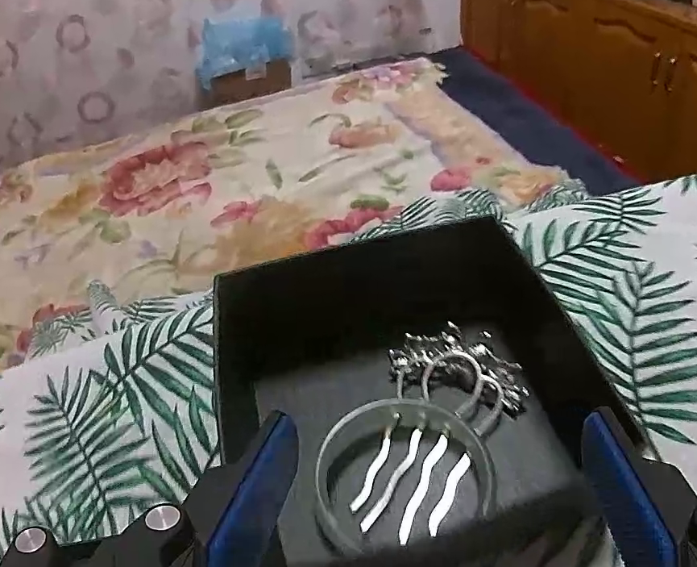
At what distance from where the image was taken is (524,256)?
7.48 inches

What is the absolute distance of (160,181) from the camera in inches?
39.28

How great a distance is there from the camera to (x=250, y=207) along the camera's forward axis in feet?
2.83

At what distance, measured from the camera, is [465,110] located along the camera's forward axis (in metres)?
1.09

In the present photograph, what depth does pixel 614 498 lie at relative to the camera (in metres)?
0.08

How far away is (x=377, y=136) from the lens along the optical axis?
1.02 meters

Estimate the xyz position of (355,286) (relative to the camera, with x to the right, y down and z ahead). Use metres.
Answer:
(0.003, 0.001, 0.219)

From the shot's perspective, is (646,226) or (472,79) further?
(472,79)

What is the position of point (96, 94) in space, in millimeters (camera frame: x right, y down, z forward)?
(-1017, -719, 1665)

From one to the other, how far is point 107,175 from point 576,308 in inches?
43.20

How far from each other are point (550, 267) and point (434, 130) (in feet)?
2.70

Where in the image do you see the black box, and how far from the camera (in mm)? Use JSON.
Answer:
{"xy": [362, 306], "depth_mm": 225}

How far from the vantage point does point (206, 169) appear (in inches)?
39.62

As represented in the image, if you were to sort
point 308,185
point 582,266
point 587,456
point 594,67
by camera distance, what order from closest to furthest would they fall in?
point 587,456 → point 582,266 → point 308,185 → point 594,67

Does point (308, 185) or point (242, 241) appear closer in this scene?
point (242, 241)

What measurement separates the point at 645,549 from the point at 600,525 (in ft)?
0.37

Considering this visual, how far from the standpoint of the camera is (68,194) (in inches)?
39.52

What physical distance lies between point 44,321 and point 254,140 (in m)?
0.60

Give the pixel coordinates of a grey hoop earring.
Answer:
[404,481]
